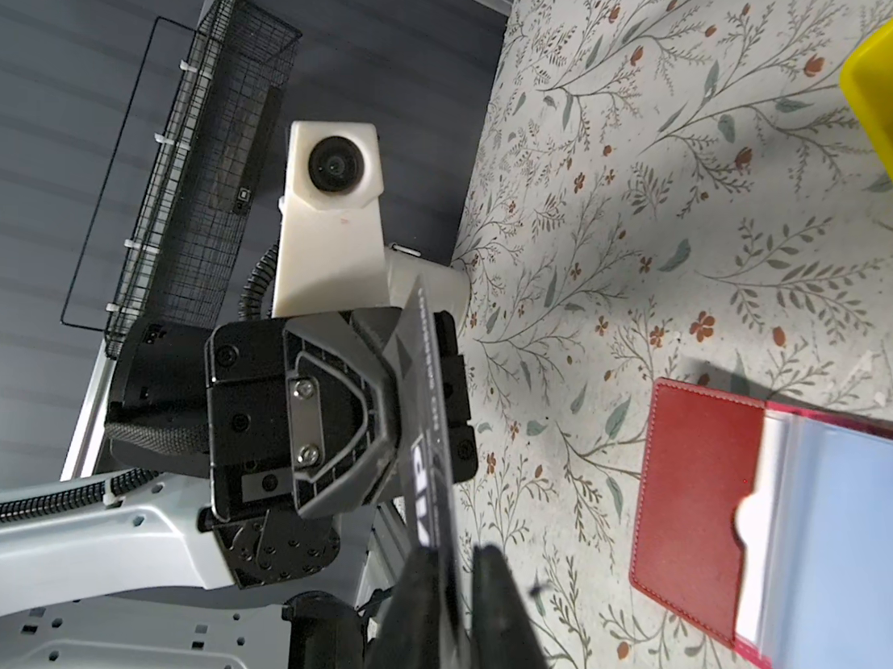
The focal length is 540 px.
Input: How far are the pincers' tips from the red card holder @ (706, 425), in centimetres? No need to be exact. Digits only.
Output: 22
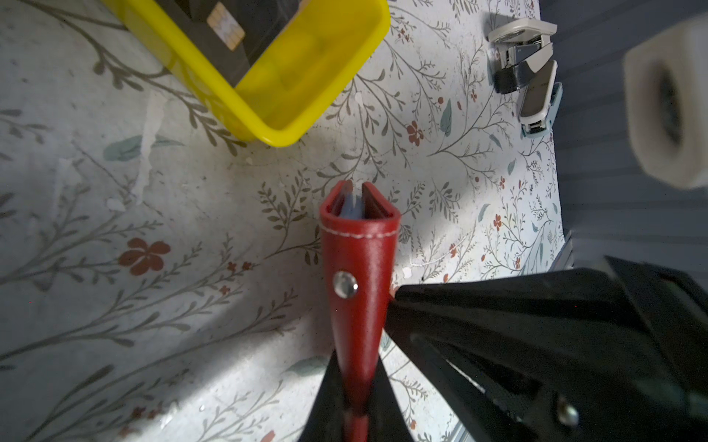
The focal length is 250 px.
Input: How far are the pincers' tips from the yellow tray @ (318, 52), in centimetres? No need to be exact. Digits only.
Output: 14
